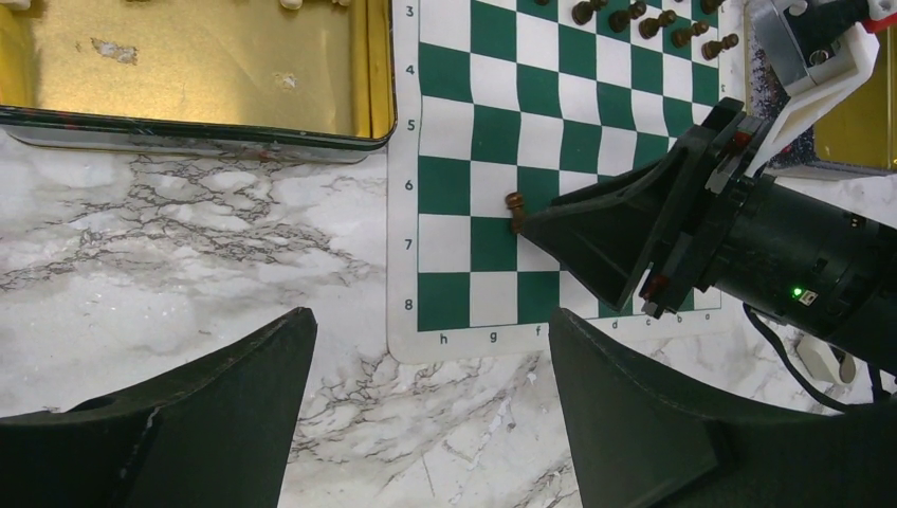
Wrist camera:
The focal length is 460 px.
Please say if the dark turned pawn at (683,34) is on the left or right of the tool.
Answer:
Right!
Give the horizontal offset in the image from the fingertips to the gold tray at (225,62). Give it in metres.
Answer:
Should be 0.112 metres to the left.
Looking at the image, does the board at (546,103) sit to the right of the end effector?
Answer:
yep
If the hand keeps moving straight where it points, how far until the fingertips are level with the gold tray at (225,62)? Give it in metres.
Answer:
Approx. 0.154 metres.
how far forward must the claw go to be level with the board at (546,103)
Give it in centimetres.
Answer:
The board at (546,103) is 22.0 centimetres ahead.
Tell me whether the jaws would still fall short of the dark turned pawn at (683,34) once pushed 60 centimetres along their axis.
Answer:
nope
